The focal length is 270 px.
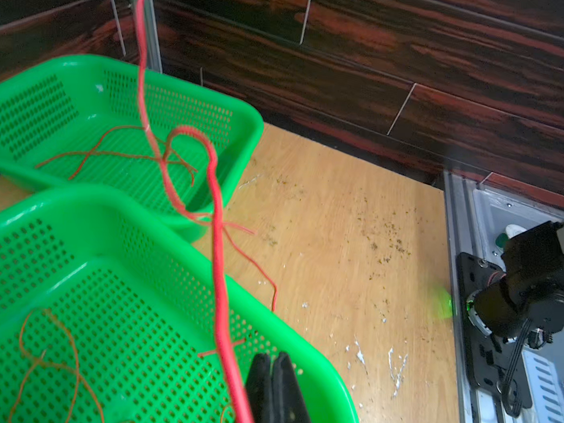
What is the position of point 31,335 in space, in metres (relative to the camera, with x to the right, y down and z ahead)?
(-0.270, 0.124, 0.276)

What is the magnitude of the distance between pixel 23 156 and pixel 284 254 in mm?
430

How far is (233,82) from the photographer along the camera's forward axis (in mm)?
629

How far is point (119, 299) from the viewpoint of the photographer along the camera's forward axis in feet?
1.03

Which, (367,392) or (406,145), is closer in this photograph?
(367,392)

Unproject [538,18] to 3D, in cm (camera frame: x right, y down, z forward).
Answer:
(36.9, -26.2, 41.1)

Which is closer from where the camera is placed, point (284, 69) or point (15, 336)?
point (15, 336)

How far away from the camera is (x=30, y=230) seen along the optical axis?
26.2 centimetres

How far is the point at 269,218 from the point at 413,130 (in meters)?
0.36

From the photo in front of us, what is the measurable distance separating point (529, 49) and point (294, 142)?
393 millimetres

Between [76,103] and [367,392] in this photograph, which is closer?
[367,392]

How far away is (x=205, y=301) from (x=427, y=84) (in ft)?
1.69

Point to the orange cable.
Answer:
(77, 370)

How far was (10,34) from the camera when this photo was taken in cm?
37.7

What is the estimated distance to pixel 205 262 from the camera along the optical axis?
0.25 metres

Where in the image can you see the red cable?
(218, 261)

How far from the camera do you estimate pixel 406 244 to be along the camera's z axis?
0.47 meters

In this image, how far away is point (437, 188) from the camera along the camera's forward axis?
1.892 ft

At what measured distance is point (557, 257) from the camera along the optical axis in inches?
11.36
